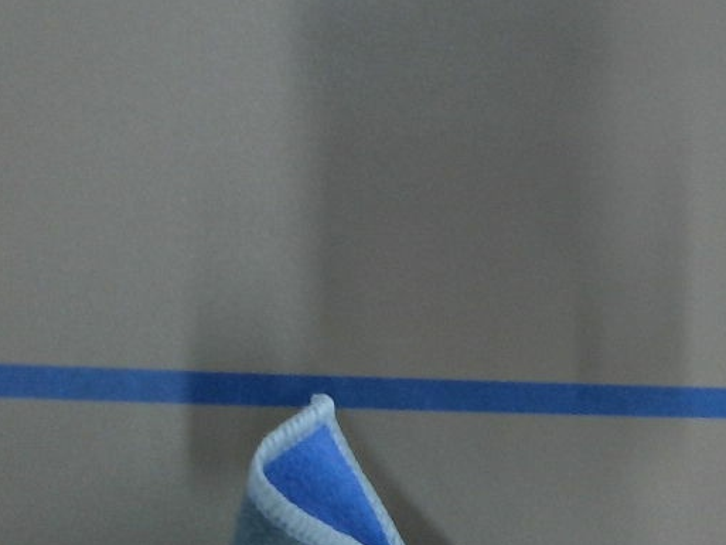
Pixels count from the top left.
From where the picture was taken, the surface at column 102, row 501 is about 20.1 cm away.
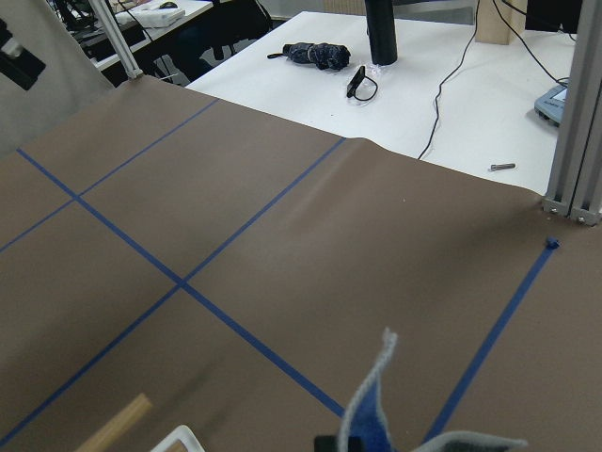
From where the picture was taken, the surface at column 225, row 156 is about 90.9 cm away.
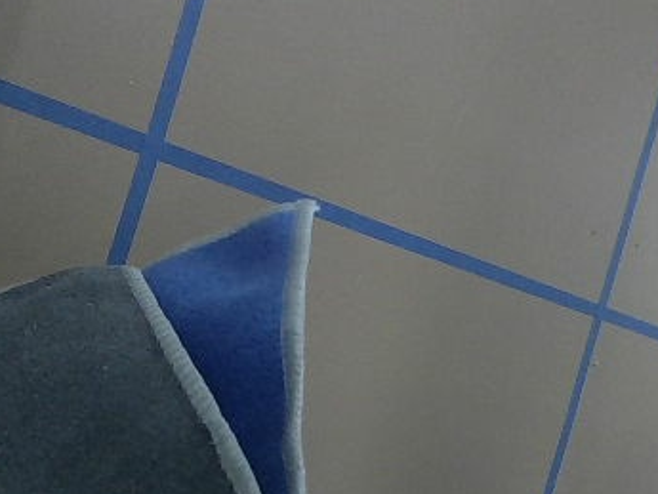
From where the picture was taken, the surface at column 466, row 472 is about 61.1 cm away.
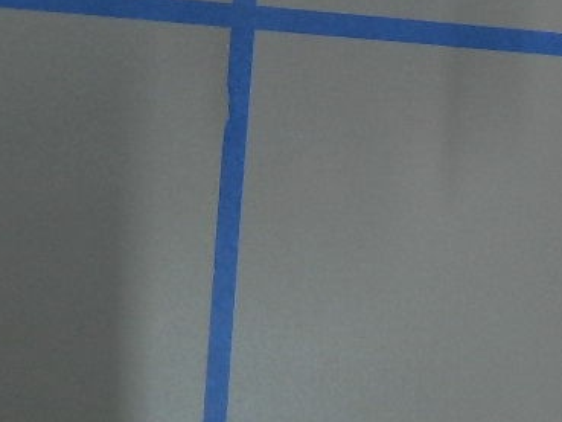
From where the picture was taken, the surface at column 421, row 38 is about 29.6 cm away.
